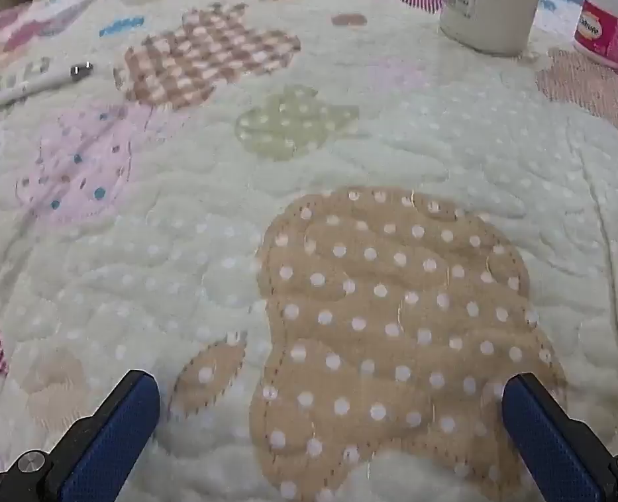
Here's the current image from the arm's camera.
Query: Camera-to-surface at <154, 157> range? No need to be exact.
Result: 17 cm.
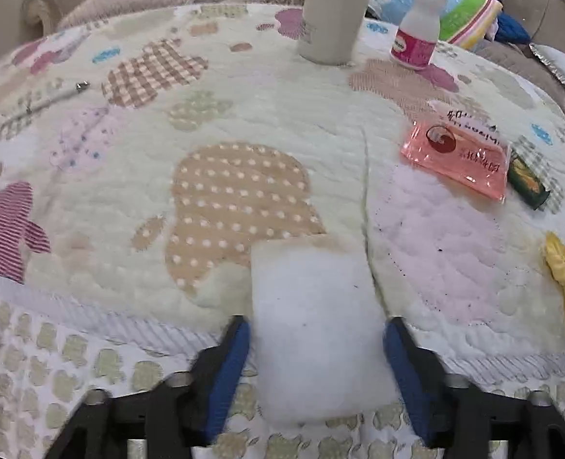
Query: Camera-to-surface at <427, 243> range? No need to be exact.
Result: 18 cm.
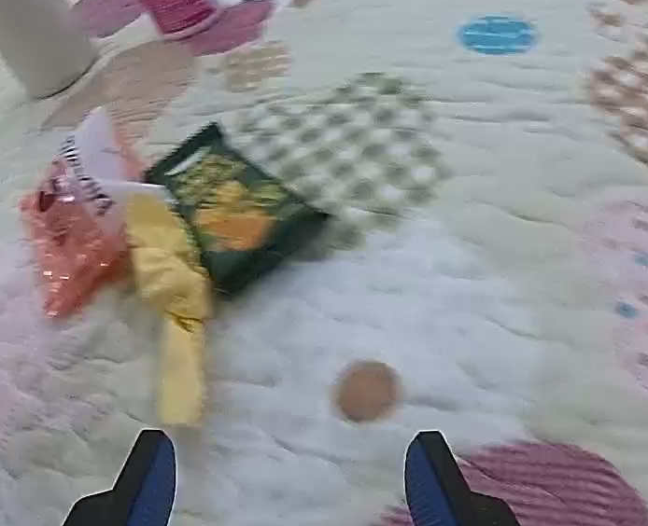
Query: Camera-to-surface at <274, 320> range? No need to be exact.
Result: 21 cm.
